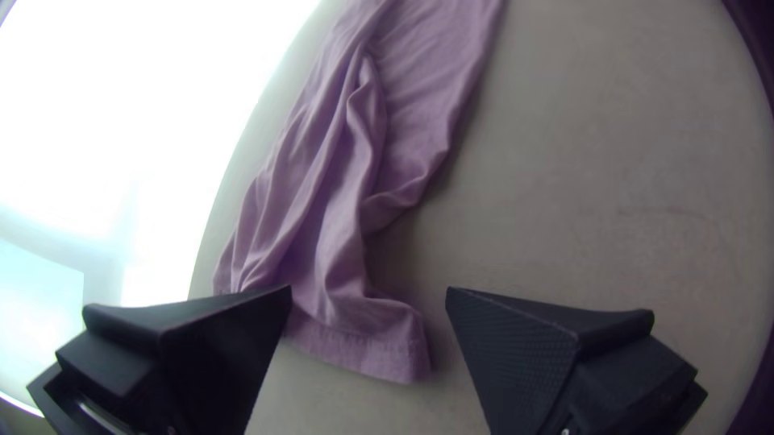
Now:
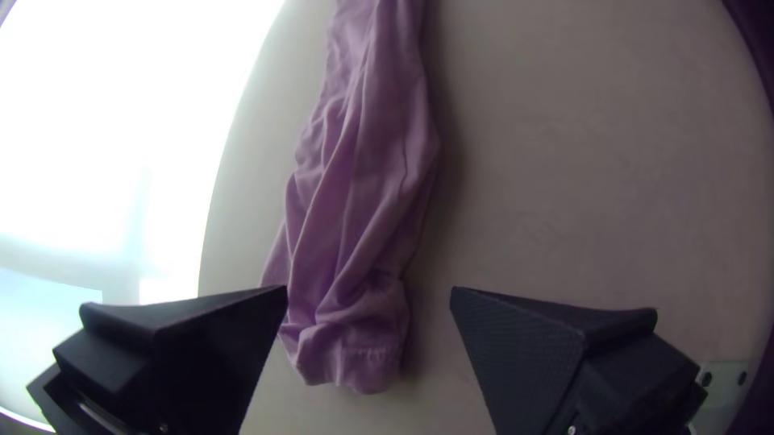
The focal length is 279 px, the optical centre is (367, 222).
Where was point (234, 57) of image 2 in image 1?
[262, 39]
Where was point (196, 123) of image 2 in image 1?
[209, 105]
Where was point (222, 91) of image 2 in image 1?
[244, 74]
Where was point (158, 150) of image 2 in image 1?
[162, 128]
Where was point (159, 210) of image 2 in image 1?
[153, 197]
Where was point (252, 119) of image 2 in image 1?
[278, 112]
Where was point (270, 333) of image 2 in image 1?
on the gripper
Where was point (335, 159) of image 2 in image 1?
moved
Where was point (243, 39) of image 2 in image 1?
[275, 21]
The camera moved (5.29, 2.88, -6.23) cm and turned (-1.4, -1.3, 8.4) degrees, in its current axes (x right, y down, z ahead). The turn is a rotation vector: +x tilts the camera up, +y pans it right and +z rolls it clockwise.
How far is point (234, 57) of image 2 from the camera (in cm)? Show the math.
Match in image 1: (262, 39)
Lens distortion: too large to triangulate
Depth by eye ≈ 57.9 cm
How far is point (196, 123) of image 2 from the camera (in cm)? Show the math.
Match in image 1: (209, 105)
Lens distortion: too large to triangulate
Depth by eye ≈ 54.9 cm
